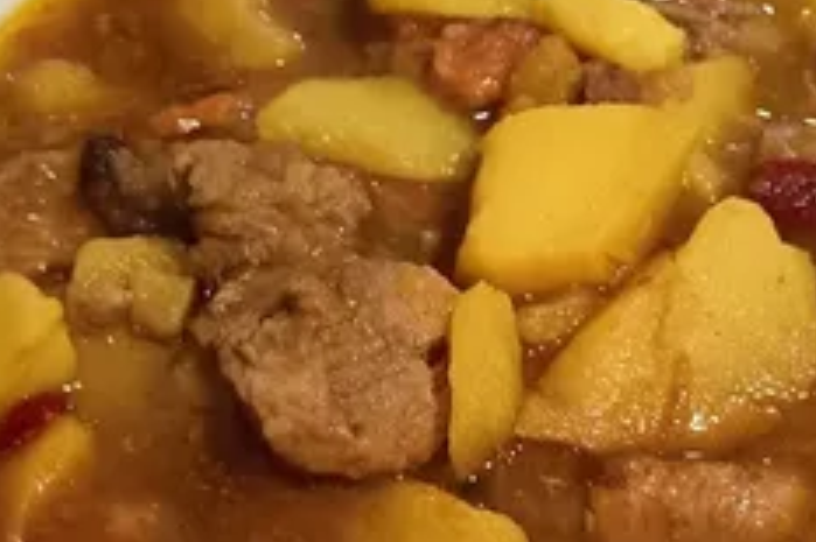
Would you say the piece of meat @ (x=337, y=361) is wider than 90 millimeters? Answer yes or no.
No
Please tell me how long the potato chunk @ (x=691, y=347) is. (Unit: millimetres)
49
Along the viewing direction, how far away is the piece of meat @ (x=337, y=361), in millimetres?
350
